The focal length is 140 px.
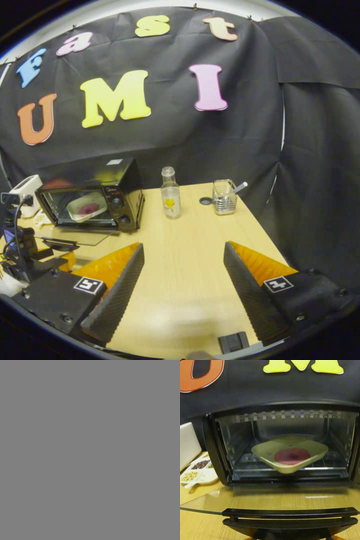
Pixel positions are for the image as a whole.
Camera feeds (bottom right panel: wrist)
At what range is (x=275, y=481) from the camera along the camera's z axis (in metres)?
0.272

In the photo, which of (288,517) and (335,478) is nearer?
(288,517)

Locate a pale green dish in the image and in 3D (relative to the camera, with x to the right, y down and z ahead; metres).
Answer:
[290,452], at (0.045, 0.007, 0.307)

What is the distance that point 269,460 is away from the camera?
283 millimetres

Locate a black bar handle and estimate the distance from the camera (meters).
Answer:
(290, 525), 0.092 meters

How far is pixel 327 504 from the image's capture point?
0.227m

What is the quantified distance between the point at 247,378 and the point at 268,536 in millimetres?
576

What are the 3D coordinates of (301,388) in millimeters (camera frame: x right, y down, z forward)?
(107, -274, 491)

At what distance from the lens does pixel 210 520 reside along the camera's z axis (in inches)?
8.89

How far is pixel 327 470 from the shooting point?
0.855ft

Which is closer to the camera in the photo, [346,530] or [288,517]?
[288,517]

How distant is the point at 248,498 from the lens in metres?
0.276

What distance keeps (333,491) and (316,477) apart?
5.4cm

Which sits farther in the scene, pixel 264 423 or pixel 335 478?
pixel 264 423

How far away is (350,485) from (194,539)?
32.6 cm

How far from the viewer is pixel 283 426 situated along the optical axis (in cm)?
45.8

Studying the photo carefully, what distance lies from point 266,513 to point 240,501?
18.8cm

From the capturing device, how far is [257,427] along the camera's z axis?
447 mm

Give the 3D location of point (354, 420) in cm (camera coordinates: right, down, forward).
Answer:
(13.3, -6.3, 19.7)
